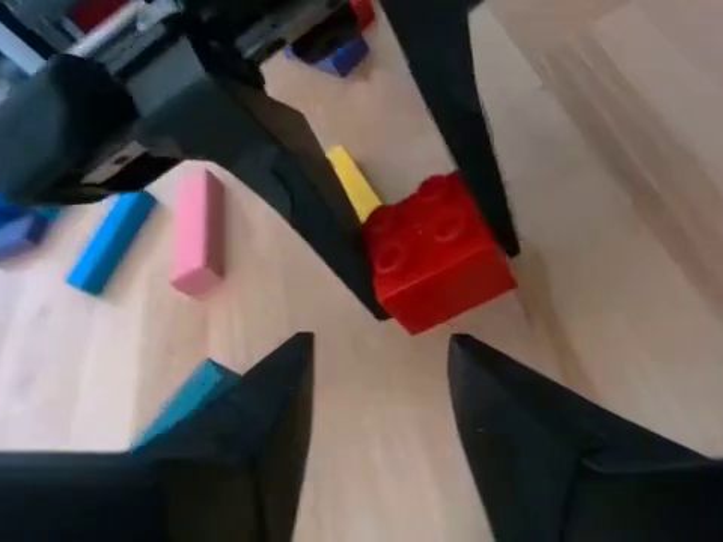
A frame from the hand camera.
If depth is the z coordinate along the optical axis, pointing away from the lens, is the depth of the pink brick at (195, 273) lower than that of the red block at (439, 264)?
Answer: no
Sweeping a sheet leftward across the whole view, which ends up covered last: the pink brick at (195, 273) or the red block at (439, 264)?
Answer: the pink brick
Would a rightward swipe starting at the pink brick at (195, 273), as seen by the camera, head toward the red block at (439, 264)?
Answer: yes
